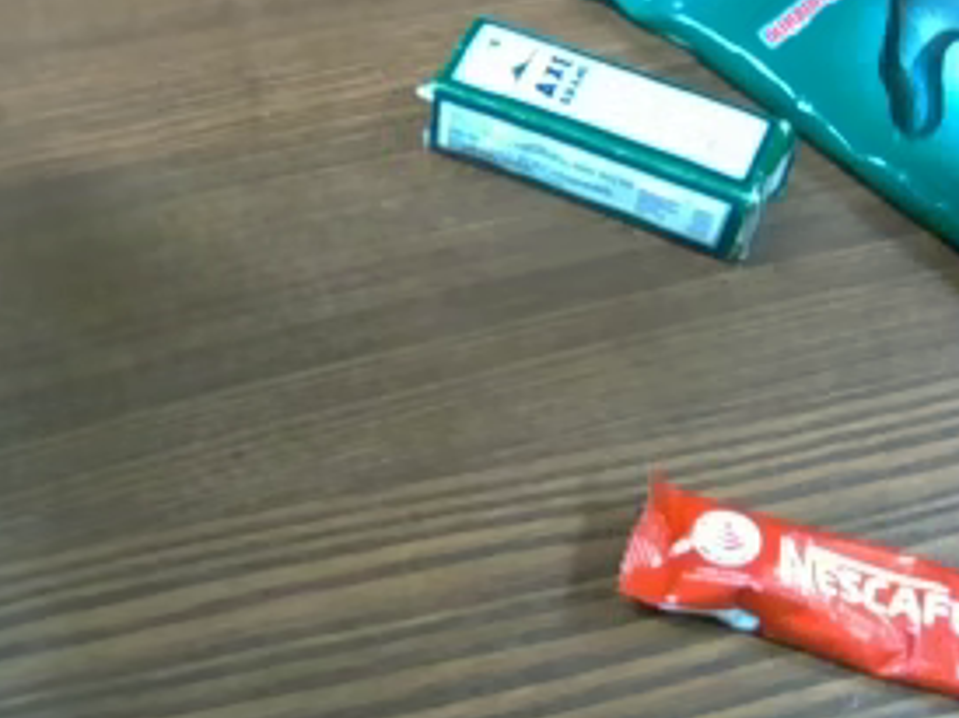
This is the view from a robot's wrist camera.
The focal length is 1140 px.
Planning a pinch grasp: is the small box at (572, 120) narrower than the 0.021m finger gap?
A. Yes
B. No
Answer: B
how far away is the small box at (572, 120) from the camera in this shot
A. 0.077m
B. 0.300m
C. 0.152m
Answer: B
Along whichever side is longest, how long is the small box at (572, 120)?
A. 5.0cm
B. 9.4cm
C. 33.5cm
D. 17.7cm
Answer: B
